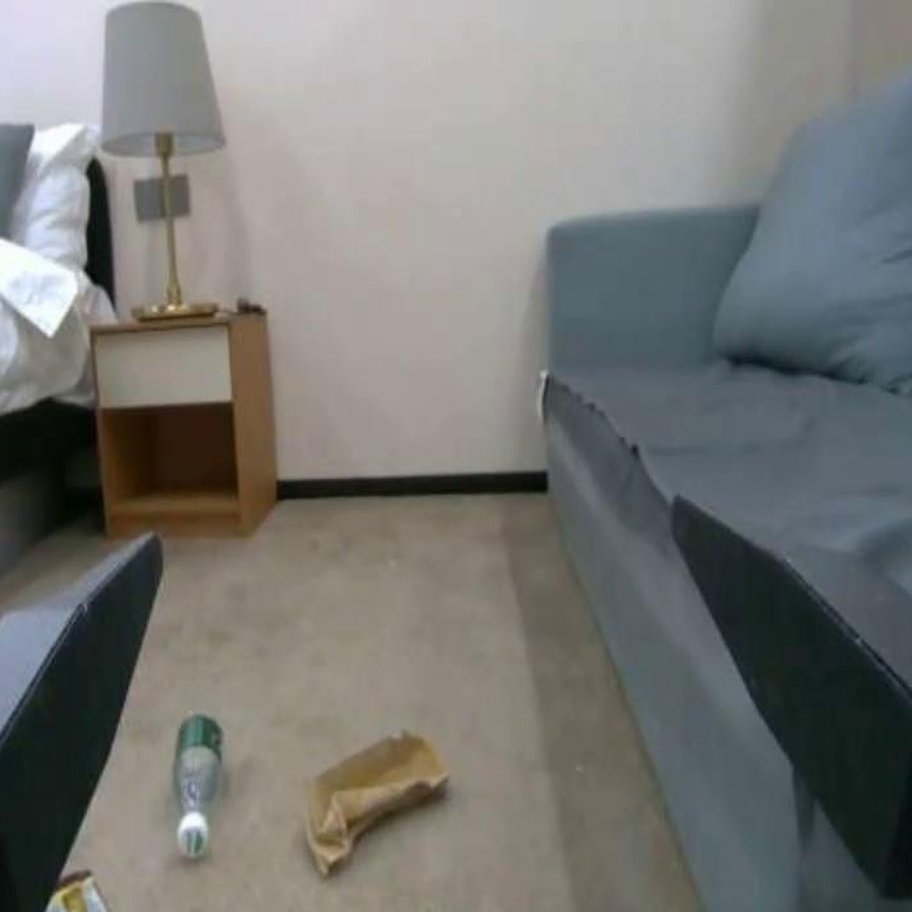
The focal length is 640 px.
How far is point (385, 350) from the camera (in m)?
1.901
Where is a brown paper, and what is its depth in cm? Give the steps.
Position in the image: (392, 776)
Edges: (306, 837), (429, 746)
Apparent span = sqrt((429 - 306)^2 + (837 - 746)^2) = 153 px
Actual span: about 16.7 cm
Distance from the camera = focal length * actual span / apparent span = 640 * 16.7 / 153 = 69.9 cm
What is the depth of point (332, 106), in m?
1.823
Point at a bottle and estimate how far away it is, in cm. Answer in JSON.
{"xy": [197, 763], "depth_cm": 74.8}
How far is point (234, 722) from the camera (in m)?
0.929
